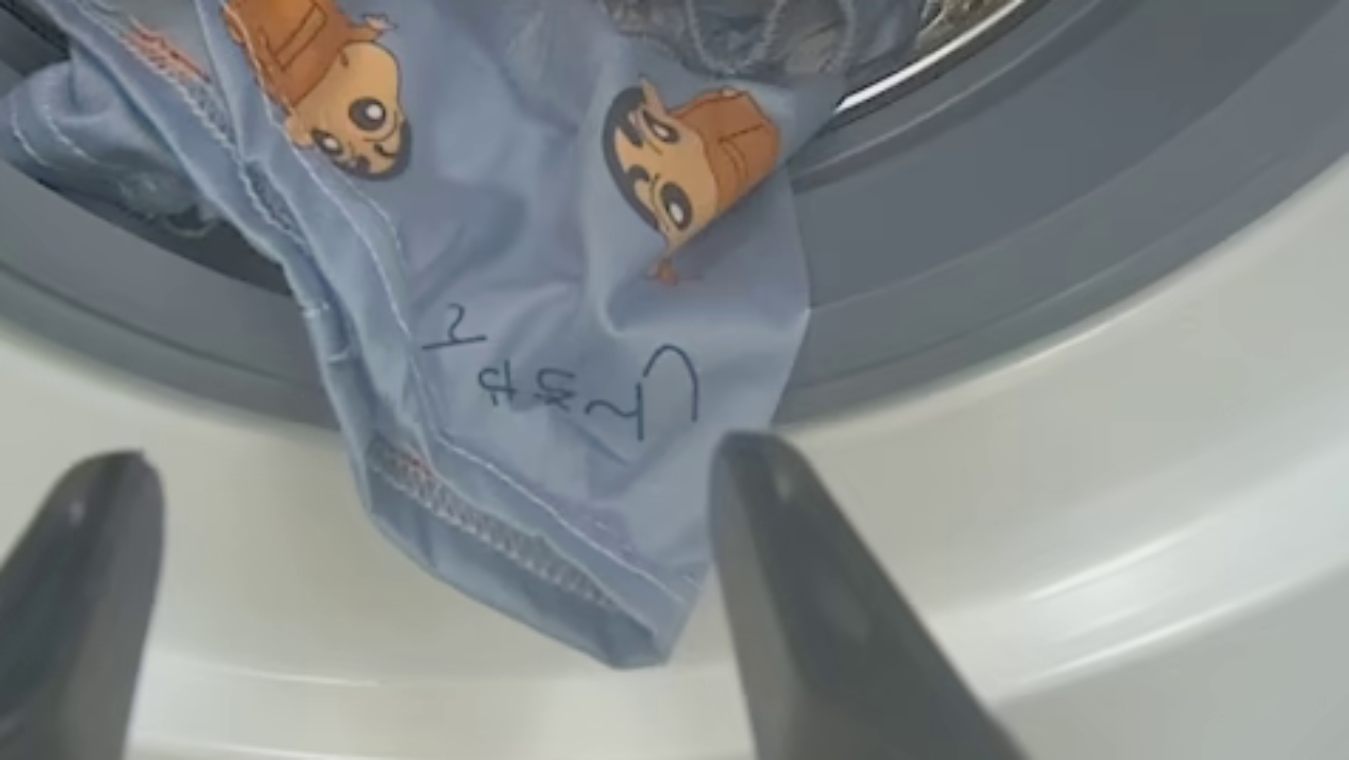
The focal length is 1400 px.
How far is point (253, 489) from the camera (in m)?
0.268
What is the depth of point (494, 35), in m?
0.266
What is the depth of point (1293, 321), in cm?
25.6
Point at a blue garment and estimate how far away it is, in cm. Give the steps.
Position in the image: (355, 75)
Endpoints: (73, 56), (804, 325)
Span in pixels = sqrt((804 - 73)**2 + (325 - 56)**2) = 779 px
Physical span ~ 13.5 cm
Depth = focal length * physical span / span in pixels = 1400 * 13.5 / 779 = 24.3 cm
